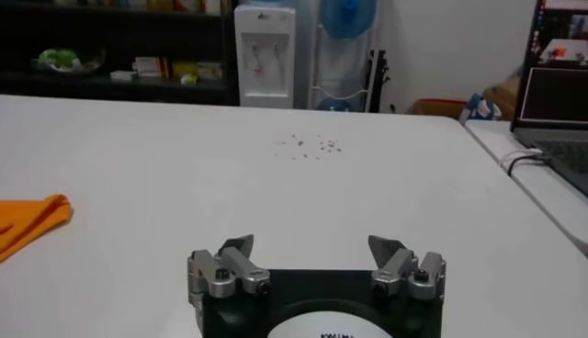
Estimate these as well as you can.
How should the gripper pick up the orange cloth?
It should pinch a raised fold of the fabric and lift it gently.

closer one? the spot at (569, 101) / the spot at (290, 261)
the spot at (290, 261)

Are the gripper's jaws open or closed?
They are open.

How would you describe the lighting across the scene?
The lighting is uneven, with a bright work surface in front and dark shelving in the background.

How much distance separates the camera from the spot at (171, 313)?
27.3 centimetres

